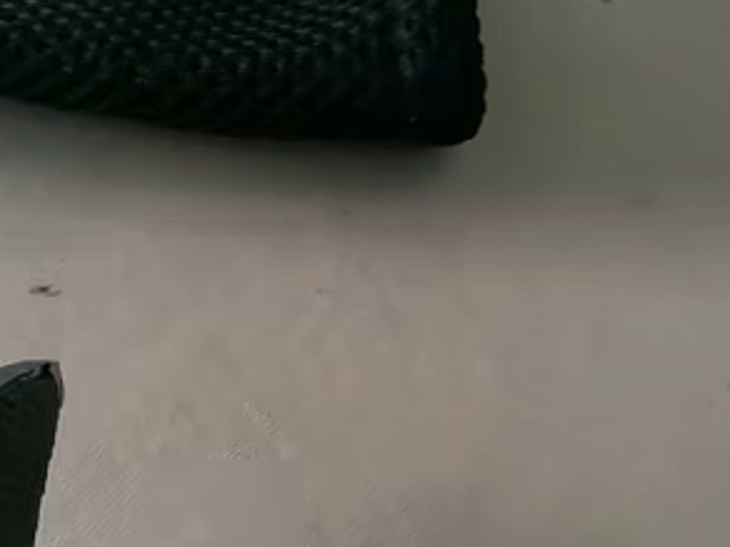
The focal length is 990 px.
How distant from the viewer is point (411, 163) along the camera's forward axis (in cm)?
18.2

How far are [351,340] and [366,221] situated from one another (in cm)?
2.7

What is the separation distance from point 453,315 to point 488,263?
1.4 centimetres

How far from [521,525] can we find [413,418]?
22 mm

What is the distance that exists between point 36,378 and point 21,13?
0.319 ft

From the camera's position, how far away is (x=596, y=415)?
0.473 feet

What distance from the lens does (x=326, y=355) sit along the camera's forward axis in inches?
5.90

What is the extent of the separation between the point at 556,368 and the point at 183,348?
0.057 m

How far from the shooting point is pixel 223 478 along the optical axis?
134 mm

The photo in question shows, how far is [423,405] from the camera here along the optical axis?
0.144 metres

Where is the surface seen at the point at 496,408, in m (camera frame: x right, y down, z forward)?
(0.019, 0.020, 0.145)

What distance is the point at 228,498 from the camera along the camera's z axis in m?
0.131

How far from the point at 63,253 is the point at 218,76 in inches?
1.56

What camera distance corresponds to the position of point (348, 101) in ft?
0.553

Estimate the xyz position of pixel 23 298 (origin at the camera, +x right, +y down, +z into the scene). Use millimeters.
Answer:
(-54, 4, 153)

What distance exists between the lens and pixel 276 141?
0.183 meters

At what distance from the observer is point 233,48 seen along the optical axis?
171 mm

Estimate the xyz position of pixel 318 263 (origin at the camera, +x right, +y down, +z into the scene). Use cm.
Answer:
(-0.8, -0.1, 16.3)
